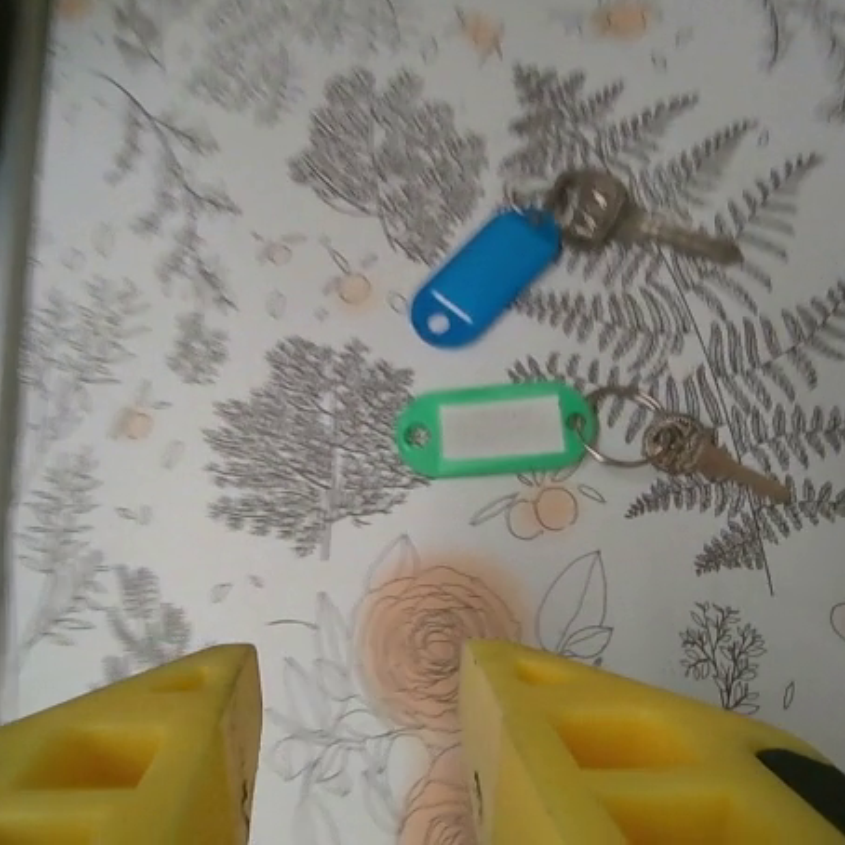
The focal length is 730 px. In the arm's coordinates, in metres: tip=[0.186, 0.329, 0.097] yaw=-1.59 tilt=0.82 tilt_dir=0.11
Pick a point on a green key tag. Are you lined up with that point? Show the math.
Green key tag: at (514, 427)
Where the gripper would land if lowered vertically: (406, 679)
Gap right in the picture ~ 0.030 m
Gap up in the picture ~ 0.059 m
Picture right, in the arm's axes = (cos(yaw), sin(yaw)) = (cos(-1.59), sin(-1.59)) = (-0.019, -1.000)
Picture up, in the arm's axes = (-sin(yaw), cos(yaw)) = (1.000, -0.019)
Move = gap right * picture right + gap up * picture up = 0.030 * (-0.019, -1.000) + 0.059 * (1.000, -0.019) = (0.058, -0.031) m
New position = tip + move = (0.186, 0.329) + (0.058, -0.031) = (0.244, 0.298) m
Length of the move = sqrt(0.058**2 + (-0.031)**2) = 0.066 m
Lined up (within 0.02 m)? 0.066 >= 0.02, so no
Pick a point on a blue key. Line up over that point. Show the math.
Blue key: at (514, 248)
Where the gripper would land if lowered vertically: (406, 679)
Gap right in the picture ~ 0.035 m
Gap up in the picture ~ 0.108 m
Picture right, in the arm's axes = (cos(yaw), sin(yaw)) = (cos(-1.59), sin(-1.59)) = (-0.019, -1.000)
Picture up, in the arm's axes = (-sin(yaw), cos(yaw)) = (1.000, -0.019)
Move = gap right * picture right + gap up * picture up = 0.035 * (-0.019, -1.000) + 0.108 * (1.000, -0.019) = (0.107, -0.037) m
New position = tip + move = (0.186, 0.329) + (0.107, -0.037) = (0.293, 0.292) m
Length of the move = sqrt(0.107**2 + (-0.037)**2) = 0.113 m
Lined up already (within 0.02 m)? 0.113 >= 0.02, so no
